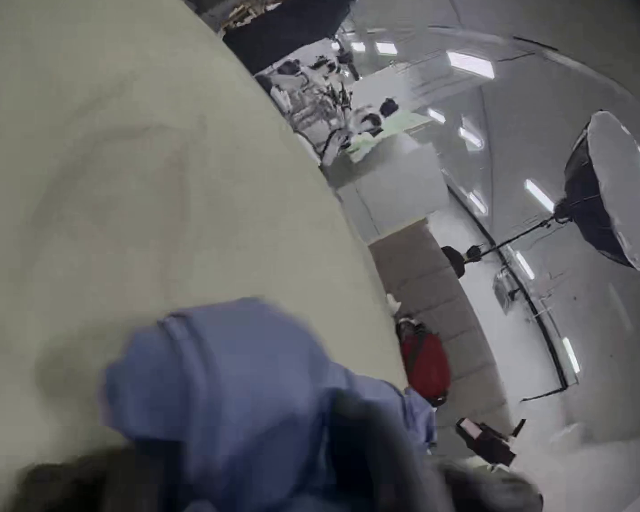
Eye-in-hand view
i need the depth for point x=125, y=330
Report lengths in centimeters. Round it. Answer in JSON.

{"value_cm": 7}

Guess how far point x=96, y=285 is from the lens. Report lengths in centimeters. Round it. Answer in JSON.

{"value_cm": 6}

Tell me which of point x=397, y=338 and point x=251, y=244 sits nearer to the lens. Answer in JSON.

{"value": "point x=251, y=244"}

Which is further into the scene, point x=189, y=270 or point x=457, y=109? Answer in JSON.

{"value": "point x=457, y=109"}

